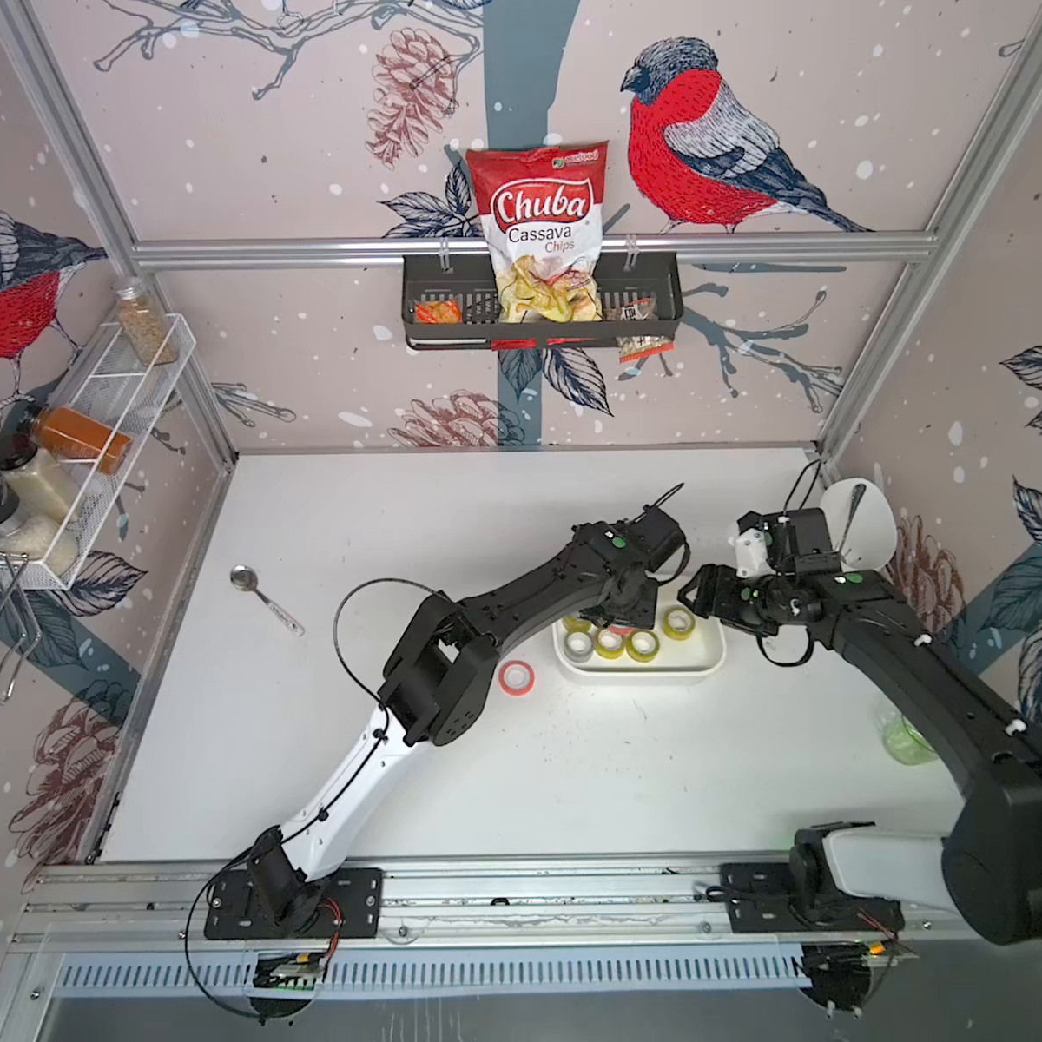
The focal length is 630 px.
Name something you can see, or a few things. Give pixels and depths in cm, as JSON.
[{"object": "clear white core tape roll", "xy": [579, 646], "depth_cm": 95.2}, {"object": "orange spice bottle", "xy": [61, 431], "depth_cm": 72.0}, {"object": "small snack packet", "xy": [628, 349], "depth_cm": 91.3}, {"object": "clear spice jar", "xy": [148, 319], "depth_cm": 85.8}, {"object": "white wire spice rack", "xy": [41, 530], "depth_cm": 64.4}, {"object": "Chuba cassava chips bag", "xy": [540, 207], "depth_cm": 82.0}]
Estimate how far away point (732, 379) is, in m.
1.185
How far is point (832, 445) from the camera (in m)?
1.228
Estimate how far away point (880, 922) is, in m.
0.725
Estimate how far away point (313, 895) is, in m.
0.651
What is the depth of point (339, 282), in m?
1.020
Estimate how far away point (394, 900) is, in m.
0.757
